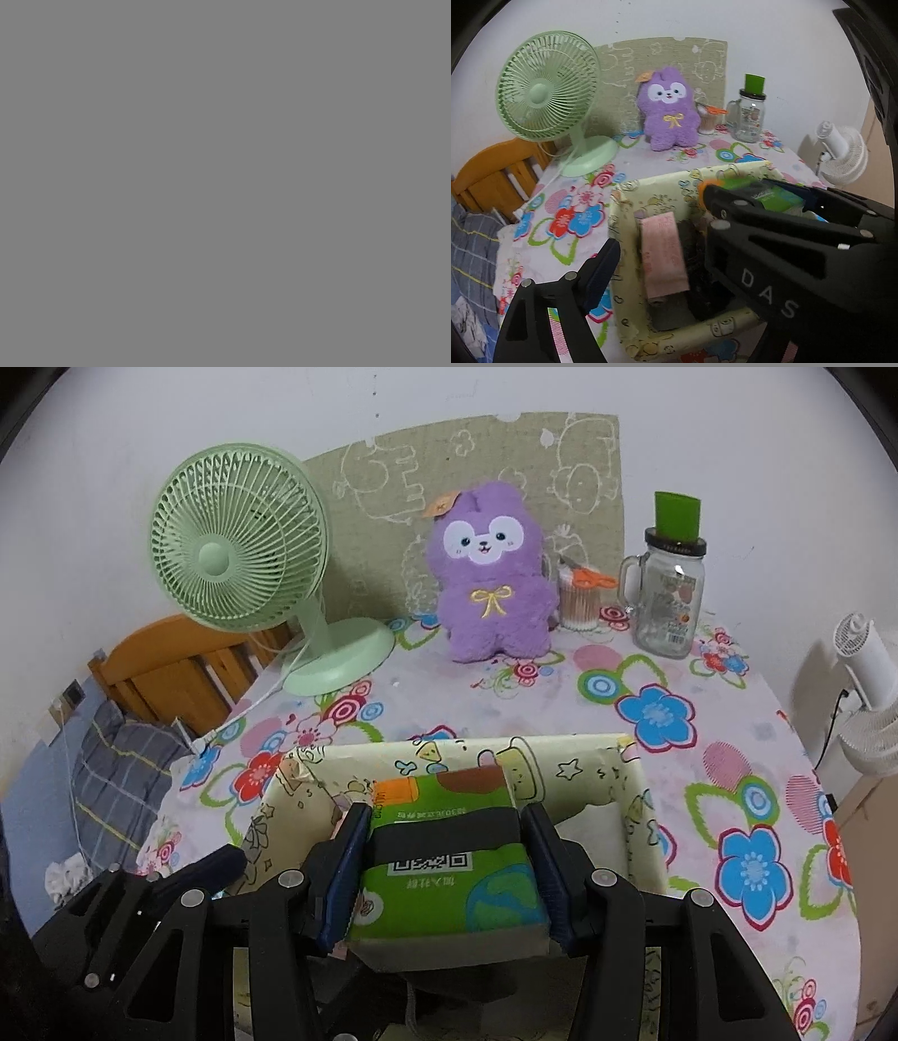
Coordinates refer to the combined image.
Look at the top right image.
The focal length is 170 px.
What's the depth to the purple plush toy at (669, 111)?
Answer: 35.7 cm
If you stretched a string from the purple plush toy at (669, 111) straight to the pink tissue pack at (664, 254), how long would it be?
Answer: 31.7 cm
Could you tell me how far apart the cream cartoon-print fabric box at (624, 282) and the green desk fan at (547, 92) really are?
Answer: 28.9 cm
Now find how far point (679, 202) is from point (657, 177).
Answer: 4.3 cm
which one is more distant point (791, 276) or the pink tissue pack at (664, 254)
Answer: the pink tissue pack at (664, 254)
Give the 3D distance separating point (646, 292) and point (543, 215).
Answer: 27.2 cm
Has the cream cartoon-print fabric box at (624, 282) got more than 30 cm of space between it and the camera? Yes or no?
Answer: no
